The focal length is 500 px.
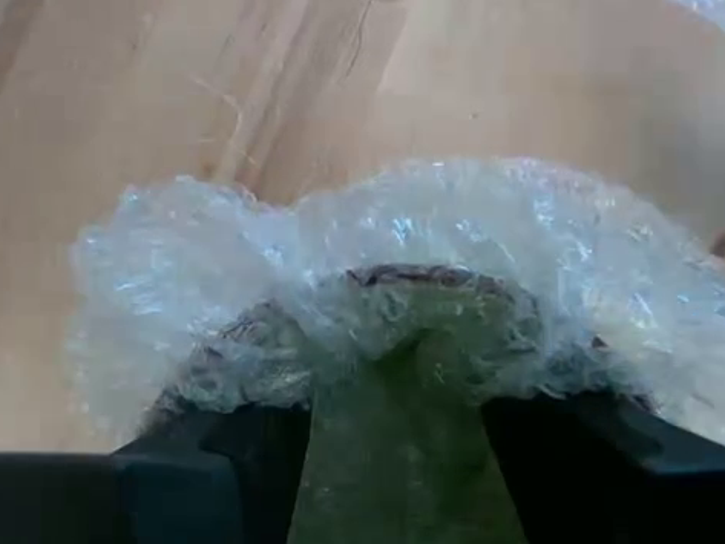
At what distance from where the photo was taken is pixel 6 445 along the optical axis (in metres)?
0.14

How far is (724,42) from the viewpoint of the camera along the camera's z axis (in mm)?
161

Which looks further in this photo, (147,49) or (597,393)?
(147,49)

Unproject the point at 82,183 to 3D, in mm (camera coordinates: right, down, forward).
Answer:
(-88, -28, 152)

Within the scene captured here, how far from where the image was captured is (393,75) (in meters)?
0.16

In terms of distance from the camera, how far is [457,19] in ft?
0.53

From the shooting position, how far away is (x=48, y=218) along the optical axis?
0.494 feet

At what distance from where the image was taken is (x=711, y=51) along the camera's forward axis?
0.16 metres

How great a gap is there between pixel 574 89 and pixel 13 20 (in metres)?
0.18

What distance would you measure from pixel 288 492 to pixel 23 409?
0.364 ft

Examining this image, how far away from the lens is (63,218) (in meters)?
0.15

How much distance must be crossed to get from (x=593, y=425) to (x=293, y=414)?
0.05 metres

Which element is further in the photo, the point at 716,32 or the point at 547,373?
the point at 716,32

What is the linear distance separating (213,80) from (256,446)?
127 millimetres

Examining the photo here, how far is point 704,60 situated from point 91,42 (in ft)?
0.64

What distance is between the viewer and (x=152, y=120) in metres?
0.15

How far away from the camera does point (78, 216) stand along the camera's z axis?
5.93 inches

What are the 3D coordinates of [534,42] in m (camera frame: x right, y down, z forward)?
(0.054, -0.073, 0.161)

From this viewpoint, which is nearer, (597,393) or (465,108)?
(597,393)

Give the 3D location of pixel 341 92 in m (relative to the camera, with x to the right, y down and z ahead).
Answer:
(-0.007, -0.057, 0.157)
